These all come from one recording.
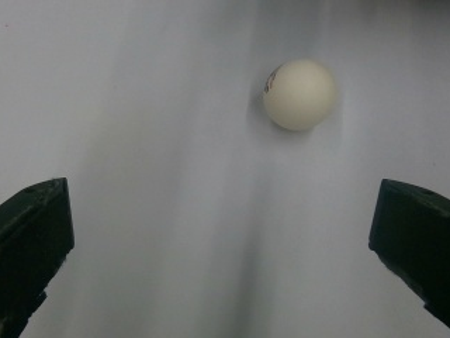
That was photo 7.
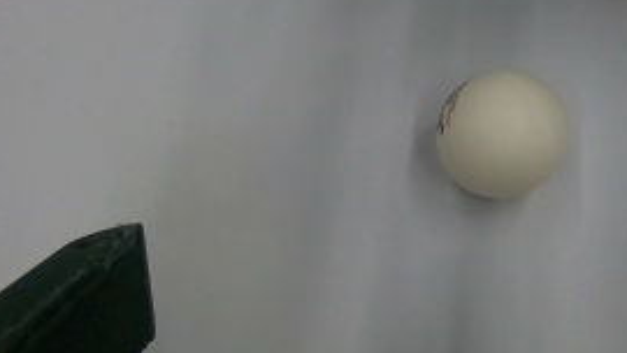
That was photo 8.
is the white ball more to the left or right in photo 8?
Right
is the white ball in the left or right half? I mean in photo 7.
Right
